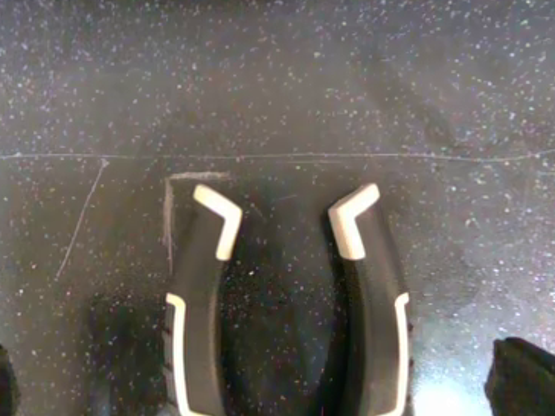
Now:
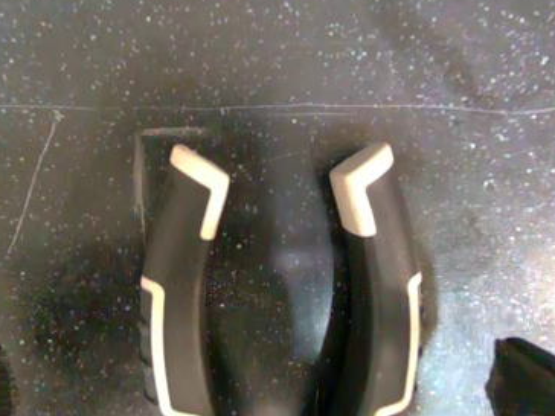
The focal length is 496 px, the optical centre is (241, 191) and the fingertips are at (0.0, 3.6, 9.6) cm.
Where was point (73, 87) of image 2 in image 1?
[118, 140]
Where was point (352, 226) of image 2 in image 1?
[345, 251]
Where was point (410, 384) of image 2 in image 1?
[402, 395]
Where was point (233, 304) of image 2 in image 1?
[246, 325]
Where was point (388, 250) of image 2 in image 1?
[376, 271]
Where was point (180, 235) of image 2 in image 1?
[199, 256]
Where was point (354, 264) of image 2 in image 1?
[350, 288]
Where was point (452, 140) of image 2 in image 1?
[435, 184]
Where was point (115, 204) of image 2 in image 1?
[147, 236]
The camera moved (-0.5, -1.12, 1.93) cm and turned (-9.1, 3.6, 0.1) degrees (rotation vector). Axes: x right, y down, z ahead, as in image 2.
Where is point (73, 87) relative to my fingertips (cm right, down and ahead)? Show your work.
Same point in image 1: (118, 140)
Lens distortion: small
With the camera's turn undone = (118, 140) rotated by (9.1, -3.6, -0.1) degrees = (80, 57)
Shift in y = 57 − 87 = -30 px
Pixels from centre = 57 − 191 = -134 px
Depth = (focal length × move down − pixels from centre × move ahead) ÷ shift = (496 × (-1.12) − (-134) × 1.93) ÷ (-30) = (-555.52 − (-258.62)) ÷ (-30) = -296.9 ÷ (-30) = 9.9 cm
Right of the camera = (x − centre x) × depth ÷ focal length = (73 − 241) × 9.9 ÷ 496 = -3.4 cm
Down from the camera = (y − centre y) × depth ÷ focal length = (87 − 191) × 9.9 ÷ 496 = -2.1 cm
Offset = (right, down, depth) − fingertips = (-3.4, -2.1, 9.9) − (0.0, 3.6, 9.6) = (-3.4, -5.7, 0.3) cm
Between the fingers? no
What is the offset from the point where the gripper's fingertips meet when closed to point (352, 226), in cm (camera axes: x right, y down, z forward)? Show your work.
Same point in image 1: (345, 251)
Lens distortion: small
With the camera's turn undone = (345, 251) rotated by (9.1, -3.6, -0.1) degrees = (312, 172)
Shift in y = 172 − 226 = -54 px
Pixels from centre = 172 − 191 = -19 px
Depth = (focal length × move down − pixels from centre × move ahead) ÷ shift = (496 × (-1.12) − (-19) × 1.93) ÷ (-54) = (-555.52 − (-36.67)) ÷ (-54) = -518.85 ÷ (-54) = 9.6 cm
Right of the camera = (x − centre x) × depth ÷ focal length = (352 − 241) × 9.6 ÷ 496 = 2.1 cm
Down from the camera = (y − centre y) × depth ÷ focal length = (226 − 191) × 9.6 ÷ 496 = 0.7 cm
Offset = (right, down, depth) − fingertips = (2.1, 0.7, 9.6) − (0.0, 3.6, 9.6) = (2.1, -2.9, 0.0) cm
Between the fingers? no
